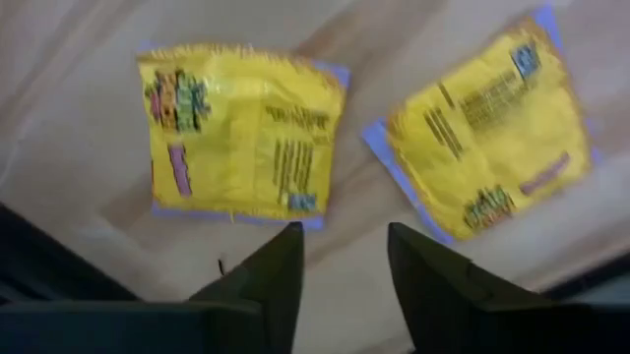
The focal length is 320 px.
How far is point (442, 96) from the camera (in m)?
0.127
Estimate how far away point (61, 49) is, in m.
0.118
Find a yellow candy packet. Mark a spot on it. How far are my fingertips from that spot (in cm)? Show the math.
Where the fingertips would meet: pixel (347, 235), depth ≈ 11.0 cm
Yellow candy packet: pixel (243, 103), depth ≈ 12.3 cm
Ahead = object depth − fingertip depth = 12.3 − 11.0 = 1.3 cm
Right of the fingertips ≈ -3.9 cm
Down from the fingertips ≈ -4.9 cm
Distance = √(ahead² + right² + down²) = √(1.3² + (-3.9)² + (-4.9)²) = 6.4 cm
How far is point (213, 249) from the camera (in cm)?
16.6
